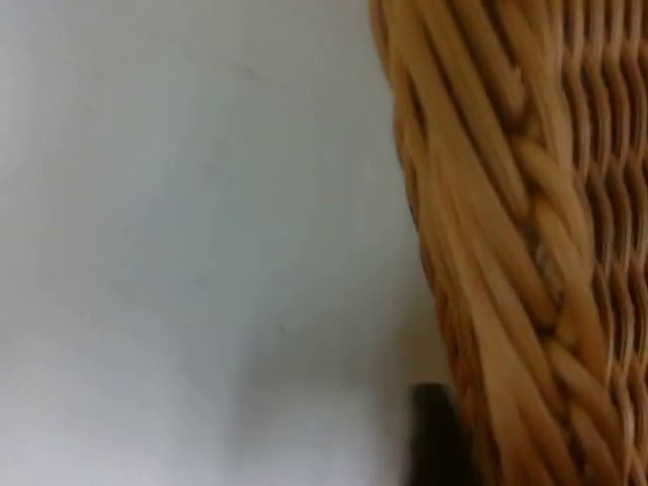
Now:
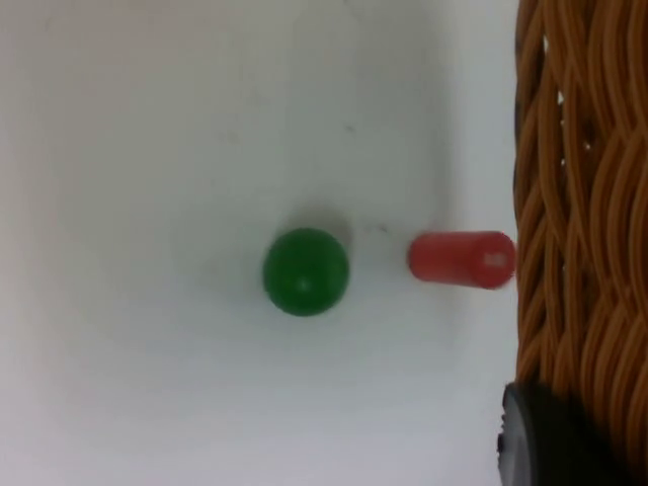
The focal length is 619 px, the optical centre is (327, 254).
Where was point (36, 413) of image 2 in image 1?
out of view
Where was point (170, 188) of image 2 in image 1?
out of view
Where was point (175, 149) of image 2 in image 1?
out of view
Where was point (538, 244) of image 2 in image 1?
moved
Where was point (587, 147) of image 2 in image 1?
moved
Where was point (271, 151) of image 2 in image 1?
out of view
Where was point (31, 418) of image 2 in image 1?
out of view
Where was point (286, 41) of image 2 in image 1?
out of view
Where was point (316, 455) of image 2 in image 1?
out of view
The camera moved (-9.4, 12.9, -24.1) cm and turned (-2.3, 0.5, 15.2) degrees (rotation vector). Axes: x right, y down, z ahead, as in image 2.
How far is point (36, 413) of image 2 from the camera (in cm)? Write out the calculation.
Match in image 1: out of view, so can't triangulate
Depth by eye ≈ 28.4 cm
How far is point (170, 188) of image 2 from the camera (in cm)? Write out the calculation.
Match in image 1: out of view, so can't triangulate
Depth by eye ≈ 30.8 cm
